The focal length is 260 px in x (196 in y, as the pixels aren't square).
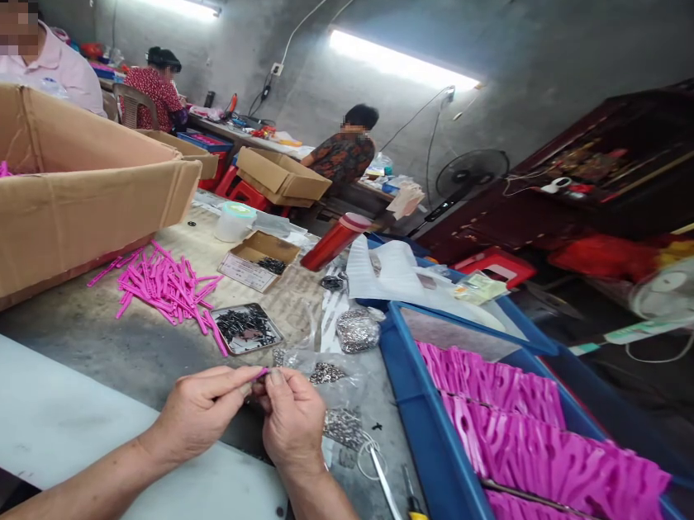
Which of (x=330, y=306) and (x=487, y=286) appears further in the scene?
(x=487, y=286)

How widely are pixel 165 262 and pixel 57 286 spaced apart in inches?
6.73

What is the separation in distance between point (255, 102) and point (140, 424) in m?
3.179

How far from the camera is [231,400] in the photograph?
205 mm

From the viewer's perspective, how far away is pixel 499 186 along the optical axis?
253.3cm

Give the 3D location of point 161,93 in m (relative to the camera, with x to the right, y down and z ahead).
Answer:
(-1.181, -1.523, 1.456)

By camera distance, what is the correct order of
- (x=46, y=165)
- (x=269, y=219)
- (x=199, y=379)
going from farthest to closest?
(x=269, y=219) > (x=46, y=165) > (x=199, y=379)

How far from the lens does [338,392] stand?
359 millimetres

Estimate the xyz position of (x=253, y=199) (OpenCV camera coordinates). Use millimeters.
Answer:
(-519, -480, 1464)

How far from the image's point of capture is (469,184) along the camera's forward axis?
97.34 inches

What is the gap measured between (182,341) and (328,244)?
42.2 cm

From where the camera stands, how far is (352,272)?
65.4 cm

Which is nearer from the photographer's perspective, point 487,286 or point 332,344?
point 332,344

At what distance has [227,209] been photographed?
1.630 ft

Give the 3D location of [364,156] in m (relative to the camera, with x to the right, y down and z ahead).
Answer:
(0.087, -0.862, 1.842)

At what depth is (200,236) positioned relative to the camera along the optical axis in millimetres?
527

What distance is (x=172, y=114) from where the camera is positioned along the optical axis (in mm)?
1634

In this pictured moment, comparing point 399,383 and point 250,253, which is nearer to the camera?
point 399,383

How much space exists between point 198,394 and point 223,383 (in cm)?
2.6

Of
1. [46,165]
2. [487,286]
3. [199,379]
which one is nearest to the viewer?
[199,379]

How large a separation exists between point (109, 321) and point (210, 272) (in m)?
0.223

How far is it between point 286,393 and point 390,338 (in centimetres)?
32.1

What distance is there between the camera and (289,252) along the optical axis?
1.975ft
